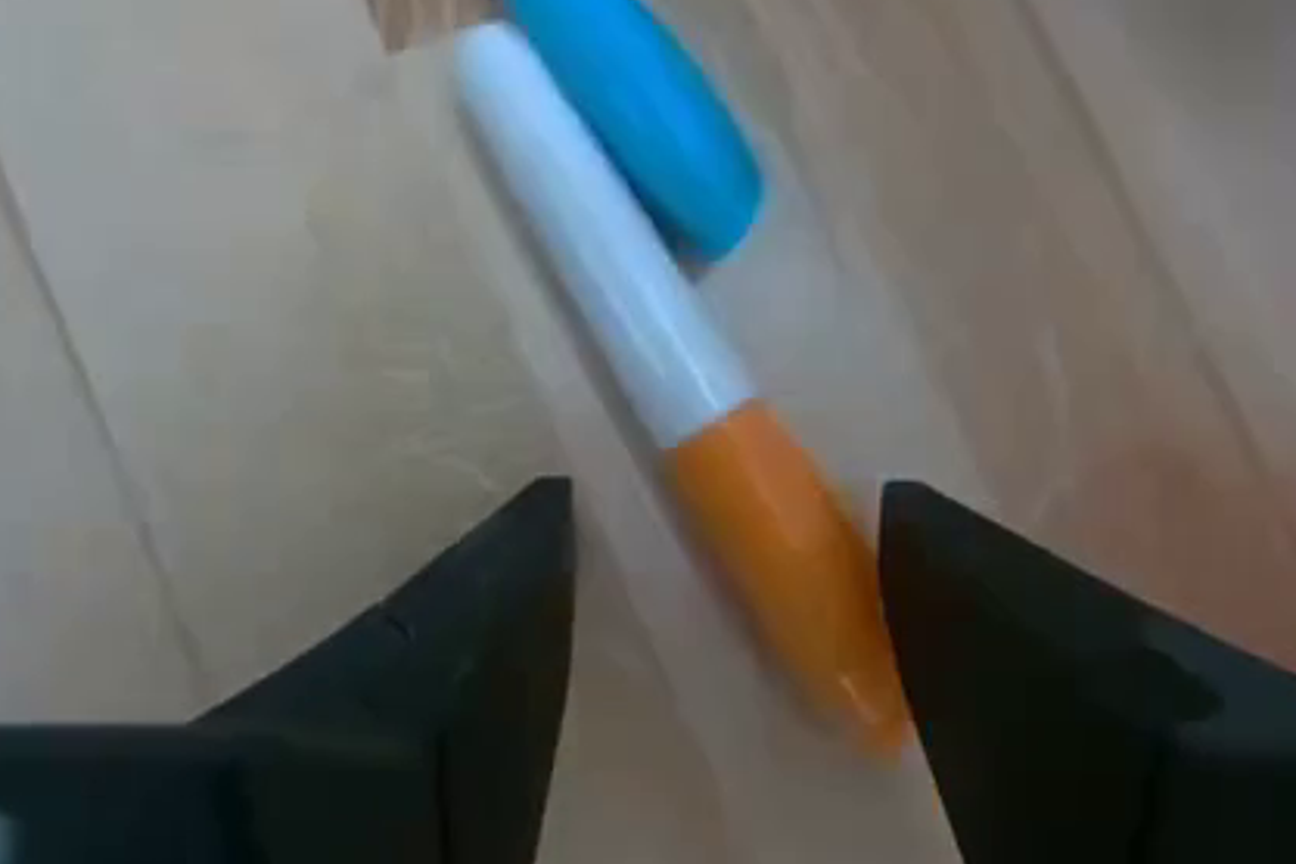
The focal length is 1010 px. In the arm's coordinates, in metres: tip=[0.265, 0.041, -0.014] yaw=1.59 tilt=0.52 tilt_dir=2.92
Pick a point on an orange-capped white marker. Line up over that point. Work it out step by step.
Orange-capped white marker: at (728, 467)
Where the gripper would land: (727, 510)
Offset right in the picture ≈ -0.001 m
Offset up in the picture ≈ 0.005 m
Picture right, in the arm's axes = (cos(yaw), sin(yaw)) = (cos(1.59), sin(1.59)) = (-0.019, 1.000)
Picture up, in the arm's axes = (-sin(yaw), cos(yaw)) = (-1.000, -0.019)
Move = offset right · picture right + offset up · picture up = -0.001 · (-0.019, 1.000) + 0.005 · (-1.000, -0.019) = (-0.005, -0.001) m
New position = tip + move = (0.265, 0.041) + (-0.005, -0.001) = (0.260, 0.040) m
Distance to move = √((-0.005)² + (-0.001)²) = 0.005 m
Lined up before moving (within 0.02 m)? 0.005 < 0.02, so yes
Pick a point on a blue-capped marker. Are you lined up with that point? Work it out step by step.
Blue-capped marker: at (626, 82)
Where the gripper would land: (727, 510)
Offset right in the picture ≈ -0.012 m
Offset up in the picture ≈ 0.045 m
Picture right, in the arm's axes = (cos(yaw), sin(yaw)) = (cos(1.59), sin(1.59)) = (-0.019, 1.000)
Picture up, in the arm's axes = (-sin(yaw), cos(yaw)) = (-1.000, -0.019)
Move = offset right · picture right + offset up · picture up = -0.012 · (-0.019, 1.000) + 0.045 · (-1.000, -0.019) = (-0.045, -0.013) m
New position = tip + move = (0.265, 0.041) + (-0.045, -0.013) = (0.220, 0.028) m
Distance to move = √((-0.045)² + (-0.013)²) = 0.047 m
Lined up (within 0.02 m)? 0.047 ≥ 0.02, so no
